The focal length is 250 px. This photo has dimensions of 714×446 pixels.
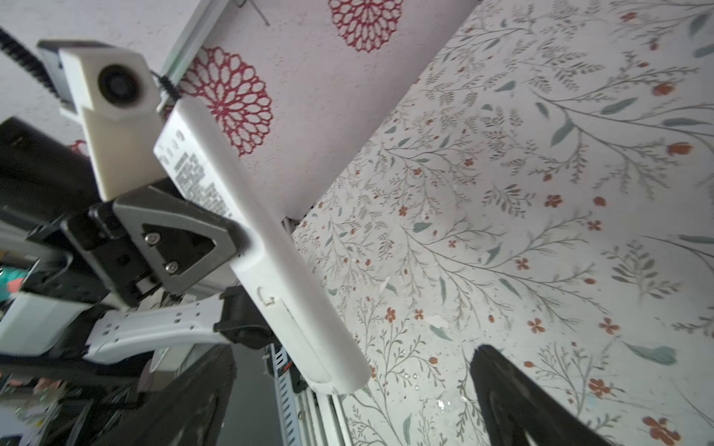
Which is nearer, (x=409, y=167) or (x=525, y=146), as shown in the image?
(x=525, y=146)

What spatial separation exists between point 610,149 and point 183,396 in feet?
1.342

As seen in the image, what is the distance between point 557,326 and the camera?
0.246 meters

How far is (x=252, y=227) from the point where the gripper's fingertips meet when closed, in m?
0.079

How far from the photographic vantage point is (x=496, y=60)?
1.442ft

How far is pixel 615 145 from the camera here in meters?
0.275

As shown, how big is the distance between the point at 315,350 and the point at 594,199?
32.0cm

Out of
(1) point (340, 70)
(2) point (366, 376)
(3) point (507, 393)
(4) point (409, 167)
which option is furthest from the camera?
(1) point (340, 70)

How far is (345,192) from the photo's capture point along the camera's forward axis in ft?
1.880

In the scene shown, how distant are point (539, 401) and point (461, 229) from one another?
12.08 inches

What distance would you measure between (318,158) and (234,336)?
0.435 meters

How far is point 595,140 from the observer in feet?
0.951

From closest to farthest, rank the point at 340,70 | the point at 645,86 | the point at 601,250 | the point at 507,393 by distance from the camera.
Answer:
the point at 507,393, the point at 601,250, the point at 645,86, the point at 340,70

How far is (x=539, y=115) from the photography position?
13.64 inches

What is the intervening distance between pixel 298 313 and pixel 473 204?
0.992 ft

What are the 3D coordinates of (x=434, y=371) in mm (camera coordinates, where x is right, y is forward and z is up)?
(96, 301, -176)

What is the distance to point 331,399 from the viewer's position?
1.245 feet

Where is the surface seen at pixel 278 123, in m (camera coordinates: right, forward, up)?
(-0.177, 0.583, 0.202)

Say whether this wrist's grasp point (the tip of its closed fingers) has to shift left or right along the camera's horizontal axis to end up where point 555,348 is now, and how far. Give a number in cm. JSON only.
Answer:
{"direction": "right", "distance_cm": 19.5}

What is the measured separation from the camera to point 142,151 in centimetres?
15.4

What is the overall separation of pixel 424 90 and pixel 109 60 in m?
0.522

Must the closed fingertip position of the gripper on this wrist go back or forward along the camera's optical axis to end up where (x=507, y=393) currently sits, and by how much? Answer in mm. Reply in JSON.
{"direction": "back", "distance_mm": 20}

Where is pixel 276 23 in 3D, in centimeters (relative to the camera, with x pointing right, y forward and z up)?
(-15.2, 48.9, 35.3)

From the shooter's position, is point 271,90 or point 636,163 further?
point 271,90

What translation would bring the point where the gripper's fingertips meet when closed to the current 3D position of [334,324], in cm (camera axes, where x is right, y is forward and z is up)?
(-1.1, 5.2, -0.9)

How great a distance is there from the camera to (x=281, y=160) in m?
0.631

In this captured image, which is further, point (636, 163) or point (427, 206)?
point (427, 206)
